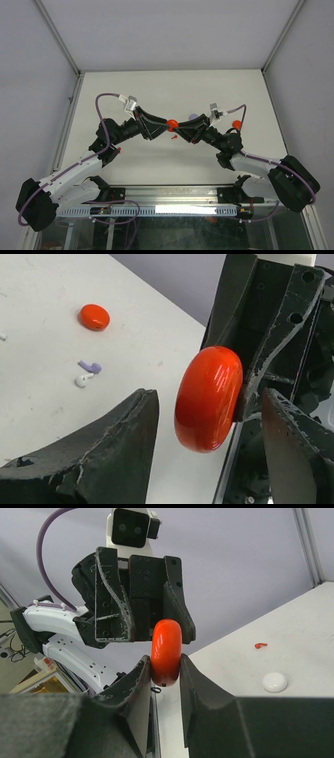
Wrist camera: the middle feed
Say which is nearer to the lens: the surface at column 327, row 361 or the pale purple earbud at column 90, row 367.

The surface at column 327, row 361.

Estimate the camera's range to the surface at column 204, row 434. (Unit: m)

0.150 meters.

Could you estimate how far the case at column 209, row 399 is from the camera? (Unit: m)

0.144 meters.

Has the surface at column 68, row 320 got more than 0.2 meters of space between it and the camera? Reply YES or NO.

YES.

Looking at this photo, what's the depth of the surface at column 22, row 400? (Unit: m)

0.448 meters.

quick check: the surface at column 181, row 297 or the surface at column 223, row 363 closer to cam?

The surface at column 223, row 363.

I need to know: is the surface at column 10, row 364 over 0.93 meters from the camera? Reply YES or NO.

NO.

